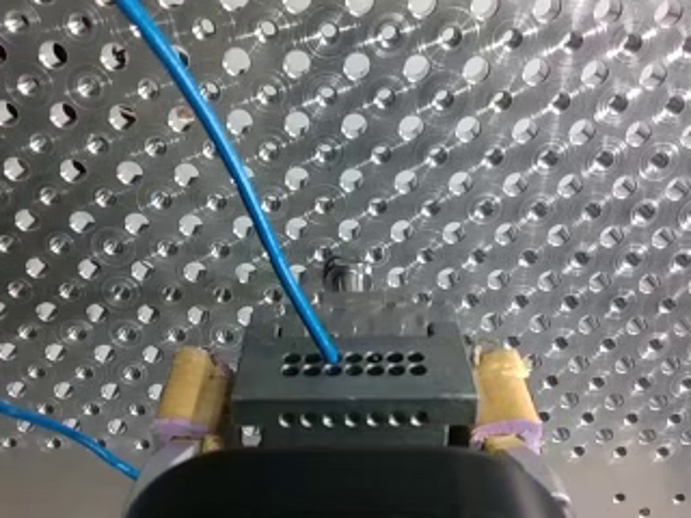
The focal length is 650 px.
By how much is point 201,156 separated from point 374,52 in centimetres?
7.0

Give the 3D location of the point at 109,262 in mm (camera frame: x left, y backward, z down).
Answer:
(91, -249, 1)

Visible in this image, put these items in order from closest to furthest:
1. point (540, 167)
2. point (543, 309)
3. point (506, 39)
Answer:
point (506, 39) < point (540, 167) < point (543, 309)

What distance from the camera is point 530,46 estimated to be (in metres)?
0.216

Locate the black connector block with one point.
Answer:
[355,374]

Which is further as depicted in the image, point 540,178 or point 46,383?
point 46,383

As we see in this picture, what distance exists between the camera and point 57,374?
0.895ft

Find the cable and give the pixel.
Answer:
[242, 184]

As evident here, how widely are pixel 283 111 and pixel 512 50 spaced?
0.078 meters

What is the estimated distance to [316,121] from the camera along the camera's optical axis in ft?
0.742

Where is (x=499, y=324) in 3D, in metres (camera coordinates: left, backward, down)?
(-0.063, -0.267, 0.027)

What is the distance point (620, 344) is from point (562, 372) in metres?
0.026

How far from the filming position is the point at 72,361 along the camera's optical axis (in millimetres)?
270

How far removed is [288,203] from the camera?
0.787ft

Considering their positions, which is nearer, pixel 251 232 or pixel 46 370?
pixel 251 232

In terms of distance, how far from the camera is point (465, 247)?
9.83 inches

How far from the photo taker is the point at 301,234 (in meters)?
0.246

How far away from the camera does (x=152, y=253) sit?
248 millimetres

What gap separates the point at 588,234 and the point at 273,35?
13.6 cm
